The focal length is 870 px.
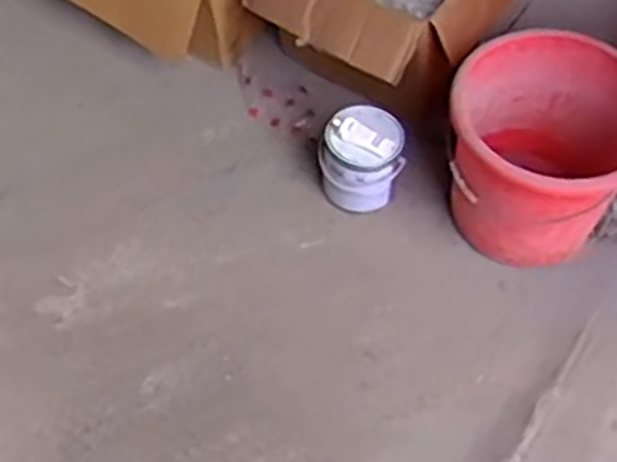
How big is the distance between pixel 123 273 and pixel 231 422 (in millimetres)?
402

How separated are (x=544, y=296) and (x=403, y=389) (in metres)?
0.357

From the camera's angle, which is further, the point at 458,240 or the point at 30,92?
the point at 30,92

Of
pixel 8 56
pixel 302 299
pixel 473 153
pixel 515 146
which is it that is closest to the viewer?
pixel 473 153

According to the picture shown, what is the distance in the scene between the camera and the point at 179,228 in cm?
182.3

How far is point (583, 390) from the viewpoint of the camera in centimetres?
158.9

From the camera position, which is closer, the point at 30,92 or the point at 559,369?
the point at 559,369

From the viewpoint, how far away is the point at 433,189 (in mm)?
1873

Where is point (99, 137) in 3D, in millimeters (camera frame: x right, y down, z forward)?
(-478, -215, 1993)

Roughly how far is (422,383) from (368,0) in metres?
0.775

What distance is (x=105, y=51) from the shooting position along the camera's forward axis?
2146 mm

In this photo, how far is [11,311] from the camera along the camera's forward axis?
168.7 centimetres

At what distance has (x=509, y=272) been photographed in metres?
1.753

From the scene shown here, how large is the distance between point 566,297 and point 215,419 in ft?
2.404

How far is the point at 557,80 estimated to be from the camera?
1716 mm

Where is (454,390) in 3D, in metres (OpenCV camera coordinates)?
(0.270, 0.296, 1.599)

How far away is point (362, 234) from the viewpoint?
5.832 feet

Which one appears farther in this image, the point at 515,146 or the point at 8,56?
the point at 8,56

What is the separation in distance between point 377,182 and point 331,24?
0.340 metres

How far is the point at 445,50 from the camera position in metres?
1.737

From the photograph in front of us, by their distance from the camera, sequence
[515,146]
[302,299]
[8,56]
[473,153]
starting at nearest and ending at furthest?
1. [473,153]
2. [302,299]
3. [515,146]
4. [8,56]

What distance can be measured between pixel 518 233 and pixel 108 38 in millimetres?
1137

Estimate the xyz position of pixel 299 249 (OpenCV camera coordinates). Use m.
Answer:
(-0.018, 0.038, 1.747)
